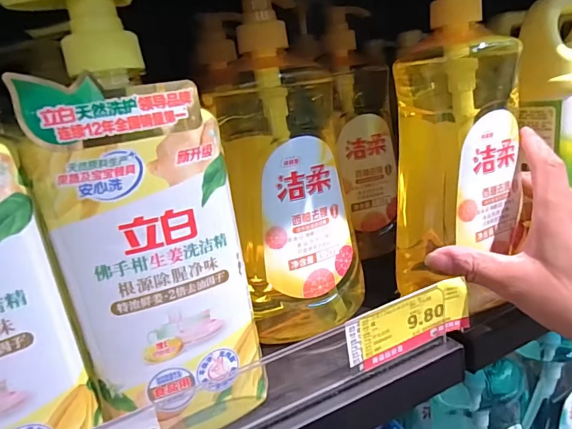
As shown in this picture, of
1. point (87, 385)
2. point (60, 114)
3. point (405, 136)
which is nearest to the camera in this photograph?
point (60, 114)

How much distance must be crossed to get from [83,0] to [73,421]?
208 millimetres

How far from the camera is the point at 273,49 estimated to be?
1.049 ft

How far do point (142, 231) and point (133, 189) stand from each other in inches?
0.83

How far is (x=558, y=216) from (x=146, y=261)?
0.260 meters

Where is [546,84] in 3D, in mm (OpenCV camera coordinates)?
(211, -105, 352)

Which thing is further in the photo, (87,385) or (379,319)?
(379,319)

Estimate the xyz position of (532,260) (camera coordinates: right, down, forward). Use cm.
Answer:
(16.5, 3.1, 28.6)

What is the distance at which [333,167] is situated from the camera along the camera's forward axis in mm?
330

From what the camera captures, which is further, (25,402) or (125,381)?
(125,381)

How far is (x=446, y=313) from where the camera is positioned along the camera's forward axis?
1.013ft

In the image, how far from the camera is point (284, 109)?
0.327 meters

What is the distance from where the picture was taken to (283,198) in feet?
1.021

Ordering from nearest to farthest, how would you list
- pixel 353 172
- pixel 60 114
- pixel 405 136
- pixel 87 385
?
pixel 60 114
pixel 87 385
pixel 405 136
pixel 353 172

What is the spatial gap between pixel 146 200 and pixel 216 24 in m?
0.228

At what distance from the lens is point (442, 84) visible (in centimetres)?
33.7

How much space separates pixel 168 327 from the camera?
0.236m

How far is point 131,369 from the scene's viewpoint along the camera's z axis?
23.5 cm

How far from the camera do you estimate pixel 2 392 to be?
0.206 m

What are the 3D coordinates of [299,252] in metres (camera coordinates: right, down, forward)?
(0.010, 0.028, 0.323)

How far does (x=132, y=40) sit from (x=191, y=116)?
5.1 cm

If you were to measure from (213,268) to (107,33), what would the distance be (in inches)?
5.05
